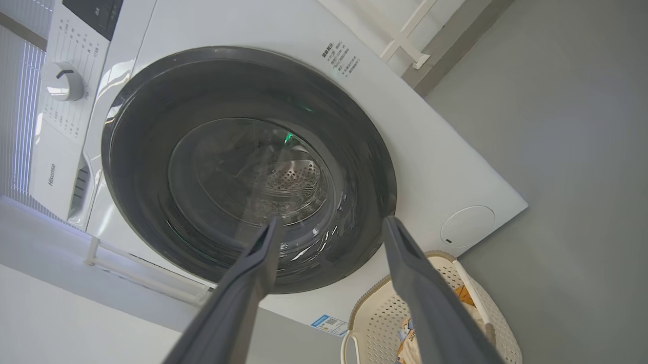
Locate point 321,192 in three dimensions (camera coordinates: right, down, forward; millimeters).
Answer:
(-6, 20, 477)

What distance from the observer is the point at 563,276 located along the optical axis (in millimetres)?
383

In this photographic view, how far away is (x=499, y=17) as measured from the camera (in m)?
0.943

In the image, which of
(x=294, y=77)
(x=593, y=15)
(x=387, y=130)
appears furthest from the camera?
(x=593, y=15)

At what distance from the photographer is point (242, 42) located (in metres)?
0.315

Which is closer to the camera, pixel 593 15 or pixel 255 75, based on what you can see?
pixel 255 75

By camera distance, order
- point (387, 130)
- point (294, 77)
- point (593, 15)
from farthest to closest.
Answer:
point (593, 15) > point (387, 130) > point (294, 77)

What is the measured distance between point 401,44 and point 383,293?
97.4 centimetres

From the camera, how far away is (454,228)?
48.6 cm

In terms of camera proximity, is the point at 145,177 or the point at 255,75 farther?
the point at 145,177

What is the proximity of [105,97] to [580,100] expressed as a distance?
0.866m

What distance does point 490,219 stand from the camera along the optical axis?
0.479 m

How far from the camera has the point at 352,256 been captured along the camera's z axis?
0.459m

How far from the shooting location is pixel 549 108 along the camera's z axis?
557mm

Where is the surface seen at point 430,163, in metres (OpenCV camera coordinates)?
(0.172, -0.030, 0.408)

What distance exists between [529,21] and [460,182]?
751 mm

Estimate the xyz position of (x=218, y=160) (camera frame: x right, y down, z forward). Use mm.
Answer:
(-183, -37, 439)

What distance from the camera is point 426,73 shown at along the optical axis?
101.2 cm

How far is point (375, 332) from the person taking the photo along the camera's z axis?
1.763ft

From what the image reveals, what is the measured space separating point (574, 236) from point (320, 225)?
426 mm

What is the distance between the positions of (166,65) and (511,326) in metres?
0.634

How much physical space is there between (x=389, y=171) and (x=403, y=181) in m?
0.076

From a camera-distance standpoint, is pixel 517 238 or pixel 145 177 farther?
pixel 517 238
